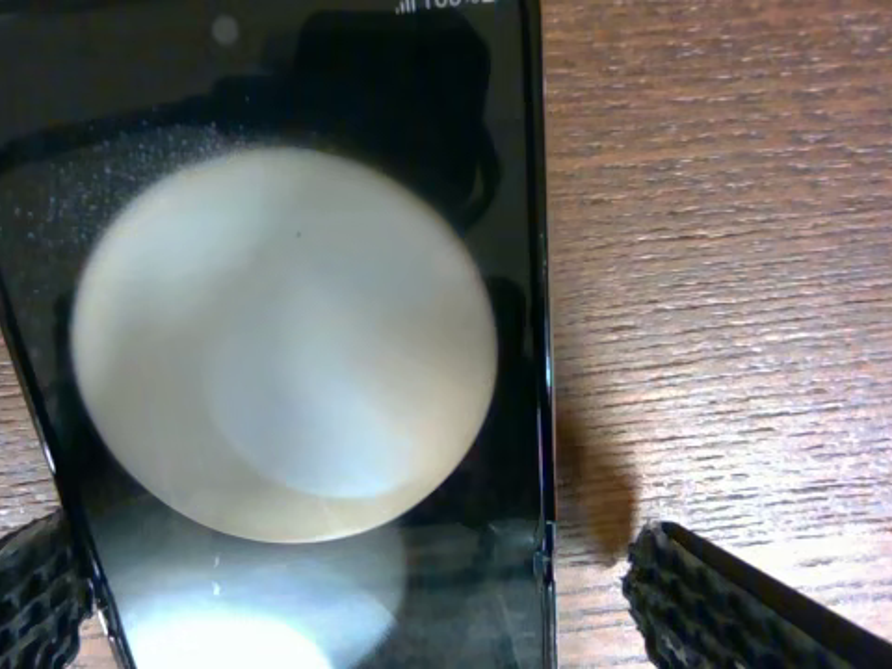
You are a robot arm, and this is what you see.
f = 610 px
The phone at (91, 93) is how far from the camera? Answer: I'd estimate 78 millimeters.
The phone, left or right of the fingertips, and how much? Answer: Estimate: 36 millimeters to the left.
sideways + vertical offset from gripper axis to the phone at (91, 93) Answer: Move the gripper 36 millimeters to the left and 66 millimeters up.
